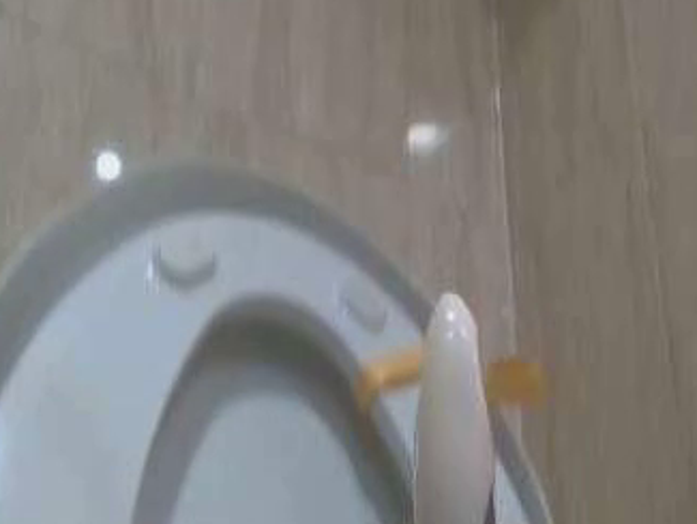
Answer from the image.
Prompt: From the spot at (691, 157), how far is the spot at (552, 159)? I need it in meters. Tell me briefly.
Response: About 0.246 m.

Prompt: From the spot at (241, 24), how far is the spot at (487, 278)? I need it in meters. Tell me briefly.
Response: About 0.452 m.

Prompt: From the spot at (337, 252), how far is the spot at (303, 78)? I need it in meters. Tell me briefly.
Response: About 0.508 m.

